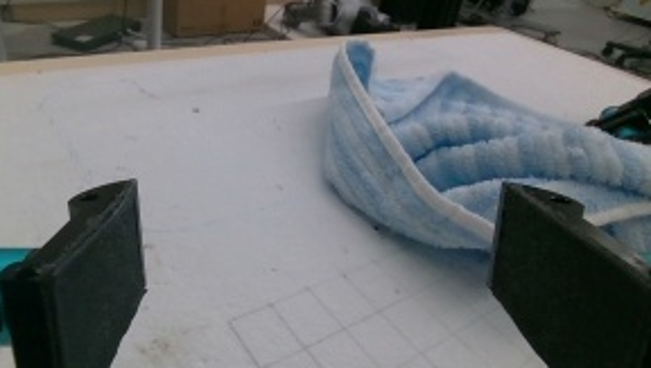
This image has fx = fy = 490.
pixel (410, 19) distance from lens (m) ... 2.868
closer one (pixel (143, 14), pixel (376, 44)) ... pixel (376, 44)
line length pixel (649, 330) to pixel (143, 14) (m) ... 2.321
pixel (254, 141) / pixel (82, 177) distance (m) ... 0.107
